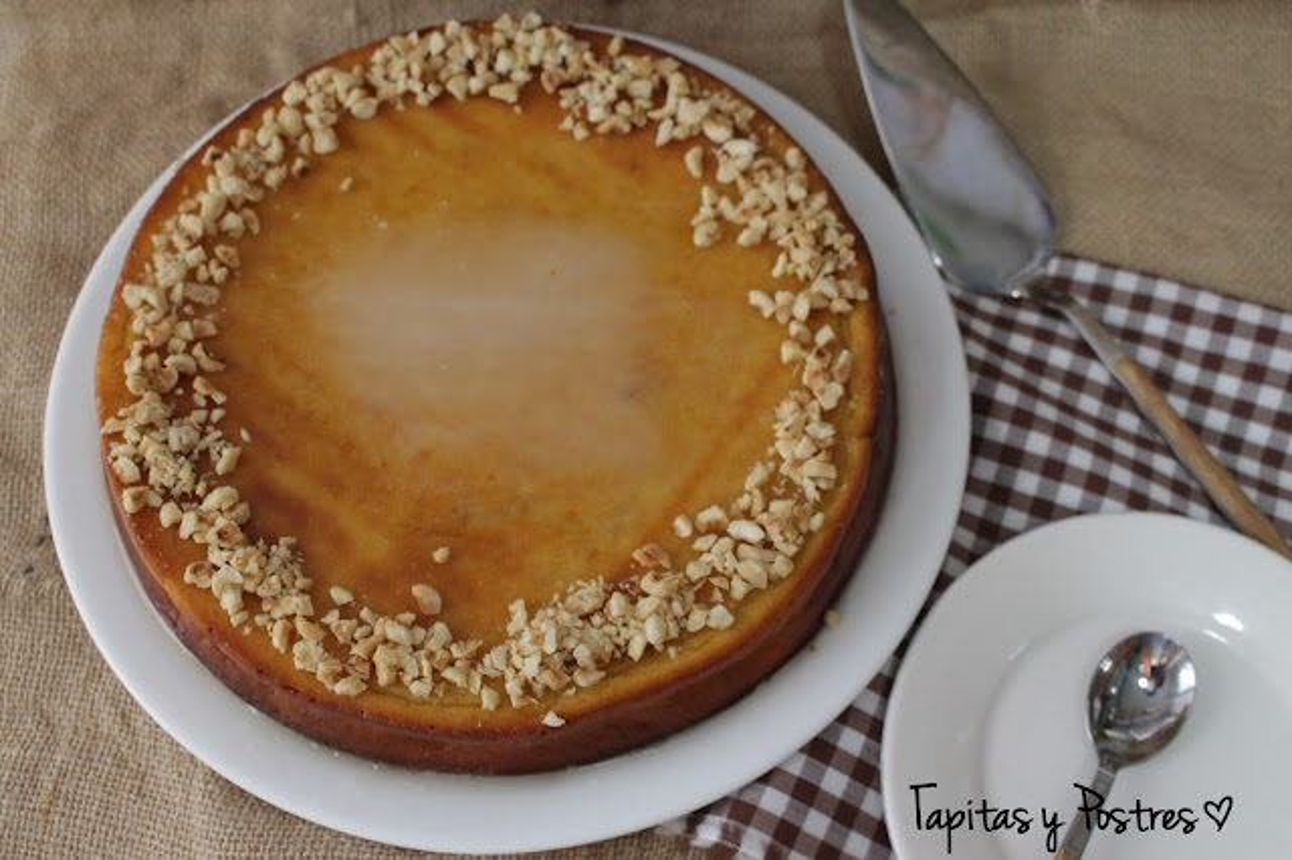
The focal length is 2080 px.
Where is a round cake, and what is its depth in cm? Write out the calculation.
Position in the image: (497, 398)
Edges: (103, 447), (885, 356)
Size in the image = √((885 - 103)² + (447 - 356)²) = 787 px
True size ≈ 25.2 cm
Depth = focal length × true size / size in the image = 2080 × 25.2 / 787 = 66.6 cm
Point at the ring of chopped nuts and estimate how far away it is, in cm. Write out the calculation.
Position in the image: (588, 608)
Edges: (122, 499), (854, 251)
Size in the image = √((854 - 122)² + (499 - 251)²) = 773 px
True size ≈ 24.7 cm
Depth = focal length × true size / size in the image = 2080 × 24.7 / 773 = 66.5 cm
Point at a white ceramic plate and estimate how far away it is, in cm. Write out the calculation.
Position in the image: (586, 786)
Edges: (134, 689), (957, 495)
Size in the image = √((957 - 134)² + (689 - 495)²) = 846 px
True size ≈ 26.6 cm
Depth = focal length × true size / size in the image = 2080 × 26.6 / 846 = 65.4 cm
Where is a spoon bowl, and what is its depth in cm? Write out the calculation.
Position in the image: (1139, 697)
Edges: (1113, 756), (1167, 638)
Size in the image = √((1167 - 1113)² + (756 - 638)²) = 130 px
True size ≈ 4.1 cm
Depth = focal length × true size / size in the image = 2080 × 4.1 / 130 = 65.6 cm
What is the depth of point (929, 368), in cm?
71.0
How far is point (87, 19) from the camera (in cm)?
85.4
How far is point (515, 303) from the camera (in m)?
0.69
